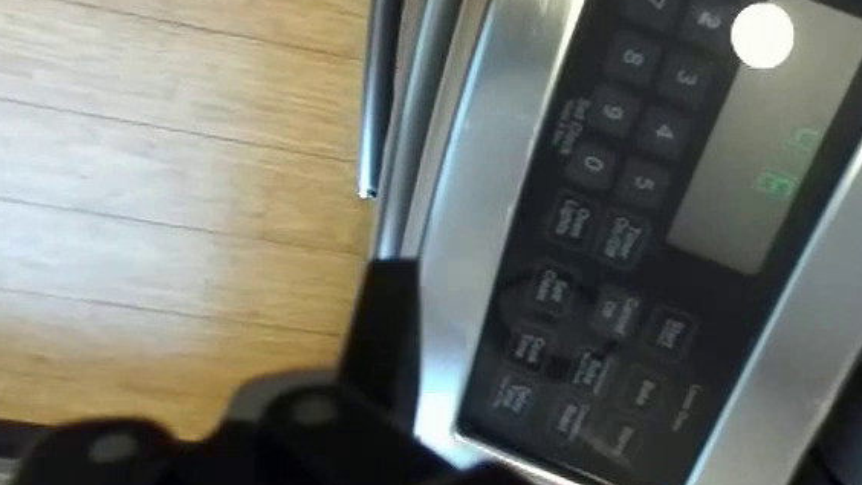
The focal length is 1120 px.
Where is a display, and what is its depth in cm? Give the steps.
Location: (784, 97)
Edges: (697, 255), (816, 2)
Size in pixels = √((816 − 697)² + (255 − 2)²) = 280 px
Physical size ≈ 8.9 cm
Distance = focal length × physical size ÷ size in pixels = 1120 × 8.9 ÷ 280 = 35.6 cm
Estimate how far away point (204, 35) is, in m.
1.283
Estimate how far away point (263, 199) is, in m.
1.413
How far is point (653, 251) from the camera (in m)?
0.363
